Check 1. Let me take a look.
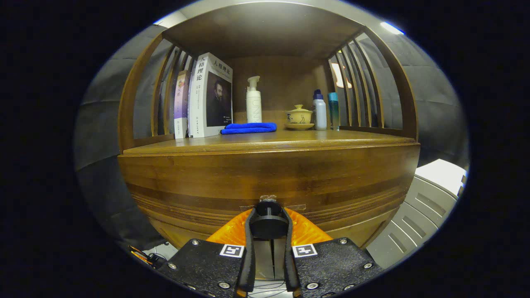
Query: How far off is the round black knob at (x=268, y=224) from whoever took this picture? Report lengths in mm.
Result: 108 millimeters.
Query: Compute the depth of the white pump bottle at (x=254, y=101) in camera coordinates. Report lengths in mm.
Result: 348 millimeters.
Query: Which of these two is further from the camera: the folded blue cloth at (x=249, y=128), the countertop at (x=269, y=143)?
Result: The folded blue cloth.
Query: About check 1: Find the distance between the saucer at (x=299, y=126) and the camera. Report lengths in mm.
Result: 352 millimeters.
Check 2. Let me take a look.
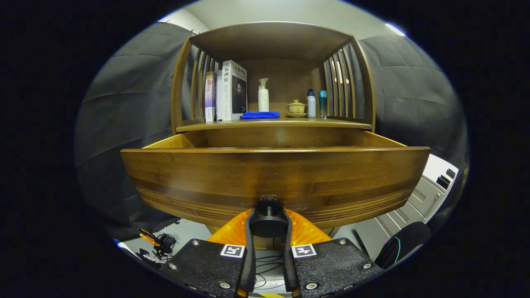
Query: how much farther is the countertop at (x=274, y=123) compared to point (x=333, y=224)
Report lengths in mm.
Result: 135 millimeters.
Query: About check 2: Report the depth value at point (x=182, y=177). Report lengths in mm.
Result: 143 millimeters.
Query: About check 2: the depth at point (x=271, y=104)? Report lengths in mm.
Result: 598 millimeters.
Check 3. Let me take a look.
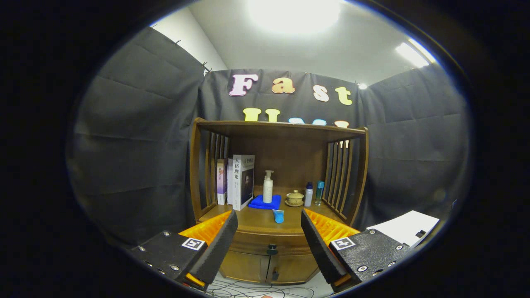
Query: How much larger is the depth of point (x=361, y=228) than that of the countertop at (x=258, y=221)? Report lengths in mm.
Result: 467 millimeters.
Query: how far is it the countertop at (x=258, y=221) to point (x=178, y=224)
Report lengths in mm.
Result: 820 millimeters.
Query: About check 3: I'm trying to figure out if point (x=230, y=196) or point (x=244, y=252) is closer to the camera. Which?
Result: Point (x=244, y=252).
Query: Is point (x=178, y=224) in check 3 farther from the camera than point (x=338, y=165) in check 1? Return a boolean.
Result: True
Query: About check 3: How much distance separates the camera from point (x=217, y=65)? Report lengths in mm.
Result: 1789 millimeters.
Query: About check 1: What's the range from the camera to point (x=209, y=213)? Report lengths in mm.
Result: 150 millimeters.
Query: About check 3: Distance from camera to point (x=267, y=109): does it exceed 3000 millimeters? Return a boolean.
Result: False
